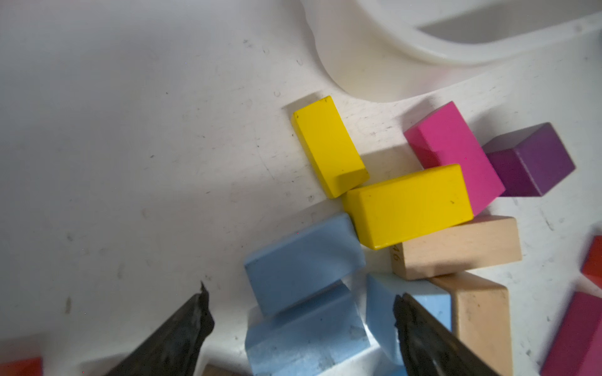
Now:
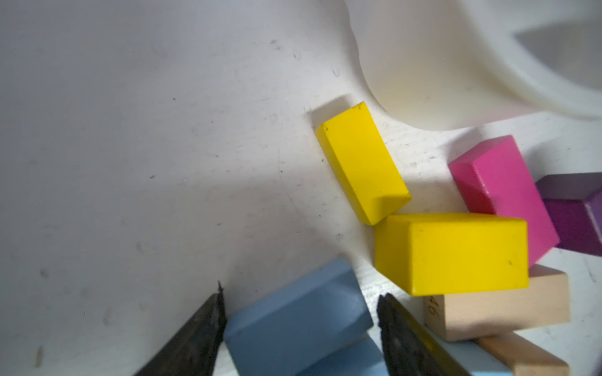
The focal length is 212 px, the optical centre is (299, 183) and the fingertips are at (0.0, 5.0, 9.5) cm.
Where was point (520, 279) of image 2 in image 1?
[464, 214]
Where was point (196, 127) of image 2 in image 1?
[185, 115]
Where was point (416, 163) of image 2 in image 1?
[375, 133]
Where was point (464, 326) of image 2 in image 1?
[421, 267]
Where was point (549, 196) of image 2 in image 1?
[492, 151]
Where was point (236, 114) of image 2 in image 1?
[218, 102]
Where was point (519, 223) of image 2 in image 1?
[453, 167]
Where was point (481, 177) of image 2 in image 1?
[427, 137]
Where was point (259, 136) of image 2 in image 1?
[238, 118]
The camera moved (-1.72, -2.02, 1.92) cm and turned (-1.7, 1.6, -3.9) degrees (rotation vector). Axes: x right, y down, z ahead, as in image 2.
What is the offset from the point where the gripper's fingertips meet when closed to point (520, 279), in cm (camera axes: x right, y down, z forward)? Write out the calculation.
In image 1: (464, 214)
Lens distortion: small
Corrected for the turn = (464, 214) rotated by (1.7, -1.6, 3.9) degrees = (452, 218)
Parallax in x = 452 - 520 = -68 px
Pixels from centre = 452 - 299 = 153 px
Depth = (focal length × move right - pixels from centre × move ahead) / parallax = (212 × (-1.72) - 153 × 1.92) / (-68) = (-364.64 - 293.76) / (-68) = -658.4 / (-68) = 9.7 cm
Right of the camera ≈ 10.1 cm
Down from the camera ≈ 4.1 cm
From the fingertips = (right, down, depth) - fingertips = (10.1, 4.1, 9.7) - (0.0, 5.0, 9.5) = (10.1, -0.9, 0.2) cm
Between the fingers? no
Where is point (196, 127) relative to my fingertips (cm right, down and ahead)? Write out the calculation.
In image 1: (185, 115)
Lens distortion: small
Corrected for the turn = (185, 115) rotated by (1.7, -1.6, 3.9) degrees = (181, 99)
Parallax in y = 99 - 127 = -28 px
Pixels from centre = 99 - 183 = -84 px
Depth = (focal length × move down - pixels from centre × move ahead) / parallax = (212 × (-2.02) - (-84) × 1.92) / (-28) = (-428.24 - (-161.28)) / (-28) = -266.96 / (-28) = 9.5 cm
Right of the camera = (x - centre x) × depth / focal length = (196 - 299) × 9.5 / 212 = -4.6 cm
Down from the camera = (y - centre y) × depth / focal length = (127 - 183) × 9.5 / 212 = -2.5 cm
From the fingertips = (right, down, depth) - fingertips = (-4.6, -2.5, 9.5) - (0.0, 5.0, 9.5) = (-4.6, -7.5, 0.0) cm
Between the fingers? no
